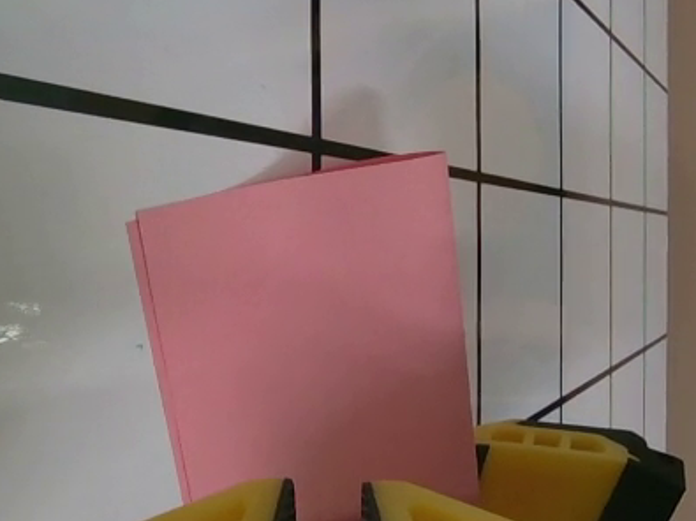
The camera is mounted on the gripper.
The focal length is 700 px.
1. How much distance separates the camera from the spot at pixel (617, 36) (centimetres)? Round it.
43 centimetres
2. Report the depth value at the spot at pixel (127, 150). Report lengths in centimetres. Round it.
12 centimetres
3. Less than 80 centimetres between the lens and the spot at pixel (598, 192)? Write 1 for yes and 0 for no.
1
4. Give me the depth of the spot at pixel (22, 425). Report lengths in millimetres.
105 millimetres
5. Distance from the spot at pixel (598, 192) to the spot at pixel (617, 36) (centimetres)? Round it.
11 centimetres
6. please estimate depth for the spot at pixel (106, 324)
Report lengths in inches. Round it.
5 inches
